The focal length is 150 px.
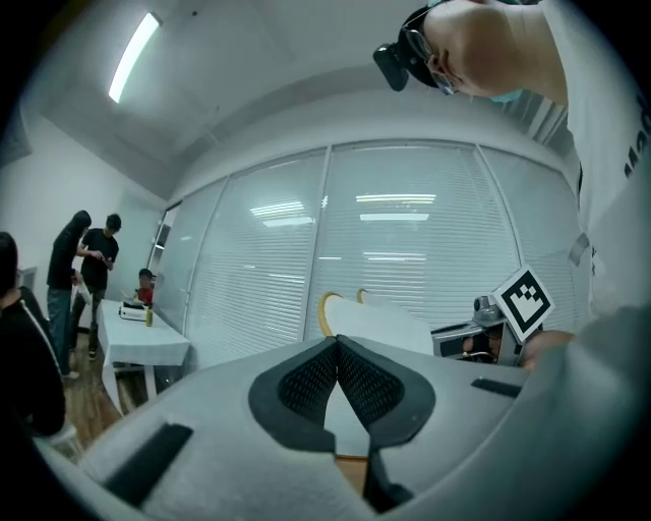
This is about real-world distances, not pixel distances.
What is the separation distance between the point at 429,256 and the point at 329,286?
1.577ft

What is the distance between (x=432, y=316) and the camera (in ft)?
1.811

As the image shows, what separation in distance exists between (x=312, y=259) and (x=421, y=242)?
1.727ft

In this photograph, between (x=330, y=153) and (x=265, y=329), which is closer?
(x=265, y=329)

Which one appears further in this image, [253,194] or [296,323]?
[253,194]

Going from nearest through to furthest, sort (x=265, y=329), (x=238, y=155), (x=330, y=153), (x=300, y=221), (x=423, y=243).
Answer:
(x=423, y=243)
(x=265, y=329)
(x=300, y=221)
(x=330, y=153)
(x=238, y=155)

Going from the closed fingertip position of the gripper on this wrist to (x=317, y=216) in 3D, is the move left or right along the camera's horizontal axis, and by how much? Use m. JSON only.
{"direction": "left", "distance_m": 0.077}

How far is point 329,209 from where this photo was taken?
832mm

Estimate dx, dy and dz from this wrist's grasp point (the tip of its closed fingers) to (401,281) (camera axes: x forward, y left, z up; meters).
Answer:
(0.520, -0.299, -0.034)

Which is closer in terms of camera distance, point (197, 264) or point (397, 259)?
point (397, 259)

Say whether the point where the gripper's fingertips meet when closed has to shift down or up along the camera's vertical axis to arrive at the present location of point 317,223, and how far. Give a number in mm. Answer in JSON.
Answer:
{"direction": "up", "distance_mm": 258}

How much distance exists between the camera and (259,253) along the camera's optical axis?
34.21 inches

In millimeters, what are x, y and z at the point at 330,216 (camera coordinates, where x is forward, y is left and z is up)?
(816, 2, 245)

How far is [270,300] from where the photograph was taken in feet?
2.515

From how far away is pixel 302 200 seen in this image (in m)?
0.895

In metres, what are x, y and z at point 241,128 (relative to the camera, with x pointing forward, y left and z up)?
(1.674, 1.321, 1.977)

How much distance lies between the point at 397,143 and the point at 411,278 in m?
0.922

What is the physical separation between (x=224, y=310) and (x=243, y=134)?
219.4 cm

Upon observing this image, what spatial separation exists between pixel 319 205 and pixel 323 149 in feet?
1.775

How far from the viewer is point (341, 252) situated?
73.9 cm

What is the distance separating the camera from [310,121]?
1183 millimetres

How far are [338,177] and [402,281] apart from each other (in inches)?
28.08

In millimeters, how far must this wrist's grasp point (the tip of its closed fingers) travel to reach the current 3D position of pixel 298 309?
642

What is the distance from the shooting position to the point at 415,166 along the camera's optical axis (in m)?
0.776

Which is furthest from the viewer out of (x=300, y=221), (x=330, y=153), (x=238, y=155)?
(x=238, y=155)

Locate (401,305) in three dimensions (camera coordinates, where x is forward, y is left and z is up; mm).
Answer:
(603, -299, -188)

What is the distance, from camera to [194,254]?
1088mm
